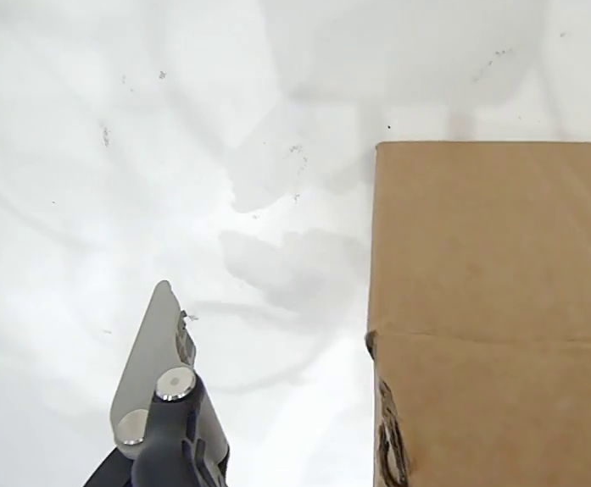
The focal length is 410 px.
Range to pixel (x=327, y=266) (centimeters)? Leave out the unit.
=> 15.4
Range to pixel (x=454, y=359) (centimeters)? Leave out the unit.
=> 6.0
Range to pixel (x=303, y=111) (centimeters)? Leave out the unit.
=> 12.2
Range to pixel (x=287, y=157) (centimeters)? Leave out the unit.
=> 13.2
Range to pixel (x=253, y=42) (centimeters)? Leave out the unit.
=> 11.4
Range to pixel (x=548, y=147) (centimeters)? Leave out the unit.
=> 10.6
